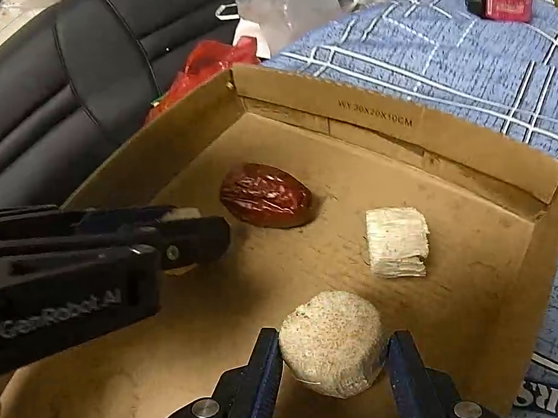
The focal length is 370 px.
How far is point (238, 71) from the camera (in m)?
0.206
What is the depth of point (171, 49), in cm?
77.5
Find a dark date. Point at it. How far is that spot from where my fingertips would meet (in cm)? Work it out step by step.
Where the fingertips would meet: pixel (334, 344), depth ≈ 12.9 cm
Dark date: pixel (262, 196), depth ≈ 16.3 cm
Ahead = object depth - fingertip depth = 16.3 - 12.9 = 3.4 cm
Right of the fingertips ≈ -3.2 cm
Down from the fingertips ≈ -5.8 cm
Total distance = √(ahead² + right² + down²) = √(3.4² + (-3.2)² + (-5.8)²) = 7.4 cm
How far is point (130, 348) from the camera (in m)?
0.146
